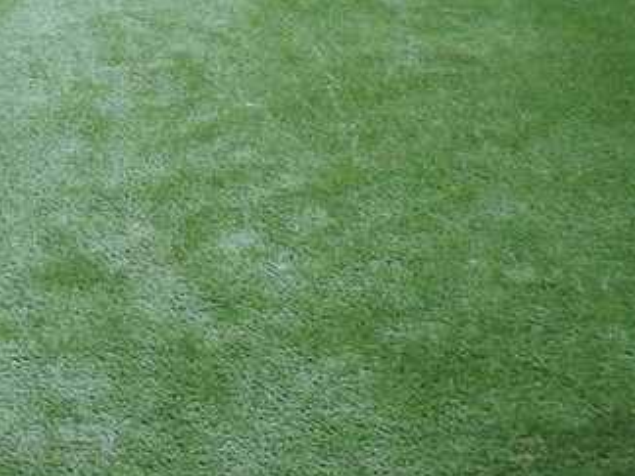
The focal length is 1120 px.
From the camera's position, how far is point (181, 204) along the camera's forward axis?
3019 mm

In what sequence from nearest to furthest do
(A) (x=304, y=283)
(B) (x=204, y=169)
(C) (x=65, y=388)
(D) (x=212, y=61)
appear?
1. (C) (x=65, y=388)
2. (A) (x=304, y=283)
3. (B) (x=204, y=169)
4. (D) (x=212, y=61)

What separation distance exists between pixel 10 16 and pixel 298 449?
2.62 m

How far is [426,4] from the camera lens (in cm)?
447

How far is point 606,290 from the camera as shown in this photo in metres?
2.77

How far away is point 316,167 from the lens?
3.25 meters

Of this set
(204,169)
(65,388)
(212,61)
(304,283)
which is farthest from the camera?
(212,61)

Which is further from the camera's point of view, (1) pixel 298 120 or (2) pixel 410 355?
(1) pixel 298 120

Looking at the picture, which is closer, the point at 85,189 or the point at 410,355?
the point at 410,355

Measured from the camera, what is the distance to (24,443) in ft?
7.04

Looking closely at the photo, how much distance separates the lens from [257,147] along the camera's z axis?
3345mm

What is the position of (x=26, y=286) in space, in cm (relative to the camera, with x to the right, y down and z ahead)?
(-70, 12, 263)

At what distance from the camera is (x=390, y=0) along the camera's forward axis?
4.50 metres

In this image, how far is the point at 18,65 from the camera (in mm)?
3792

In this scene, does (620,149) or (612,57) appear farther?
(612,57)

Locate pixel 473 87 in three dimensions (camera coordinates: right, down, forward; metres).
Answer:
(0.51, -0.50, 3.79)

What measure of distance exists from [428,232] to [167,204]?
27.2 inches

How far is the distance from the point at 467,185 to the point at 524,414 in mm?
1001

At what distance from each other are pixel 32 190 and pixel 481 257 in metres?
1.21

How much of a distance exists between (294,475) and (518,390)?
54 centimetres

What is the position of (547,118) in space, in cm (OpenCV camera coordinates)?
(71, -38, 361)

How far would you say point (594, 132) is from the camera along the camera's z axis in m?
3.53

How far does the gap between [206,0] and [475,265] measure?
2.05m
